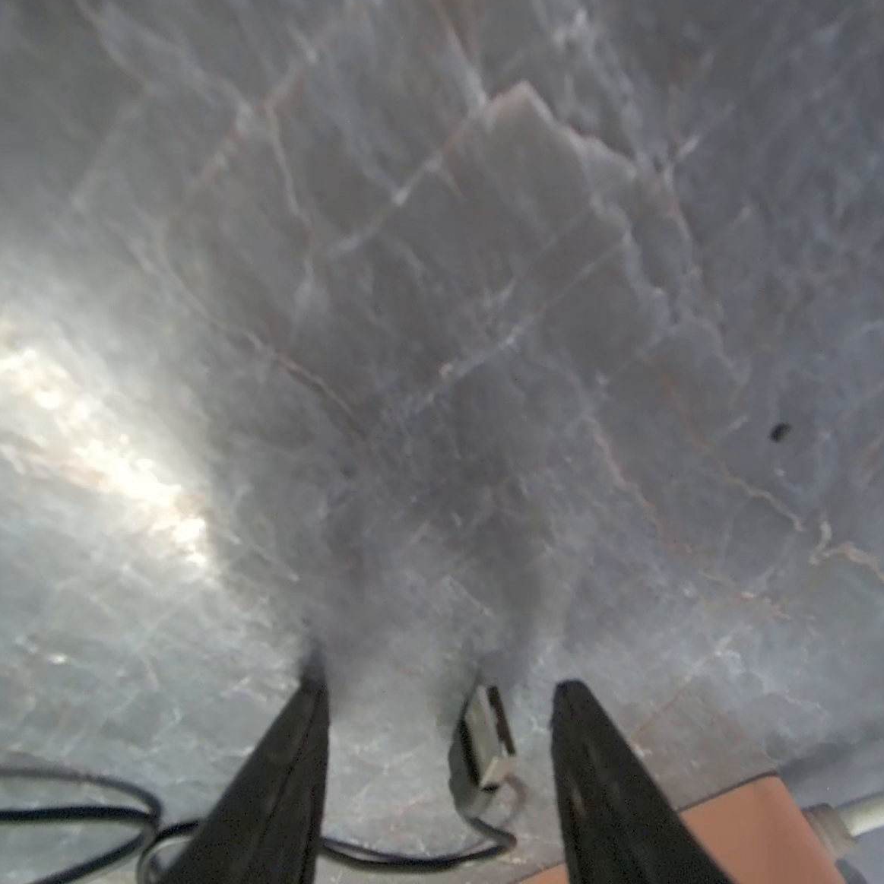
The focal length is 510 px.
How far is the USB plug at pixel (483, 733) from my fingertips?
about 1.1 cm
